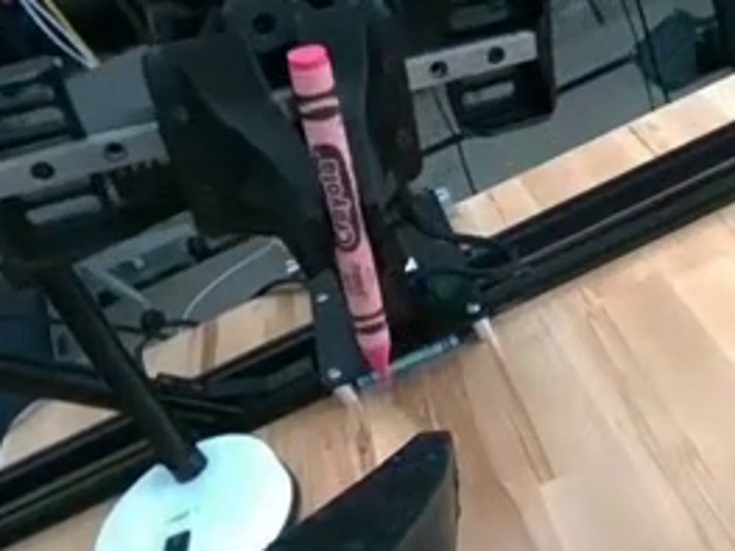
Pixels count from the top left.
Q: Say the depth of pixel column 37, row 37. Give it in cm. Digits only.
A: 322.2
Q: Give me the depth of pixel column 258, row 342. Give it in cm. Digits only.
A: 75.6
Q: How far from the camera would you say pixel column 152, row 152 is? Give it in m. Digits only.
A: 0.292
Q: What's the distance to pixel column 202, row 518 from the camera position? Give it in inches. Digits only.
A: 22.3
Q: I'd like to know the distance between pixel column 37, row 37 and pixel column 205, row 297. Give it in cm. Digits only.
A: 107.9
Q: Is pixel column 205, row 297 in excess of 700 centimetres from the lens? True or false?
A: False
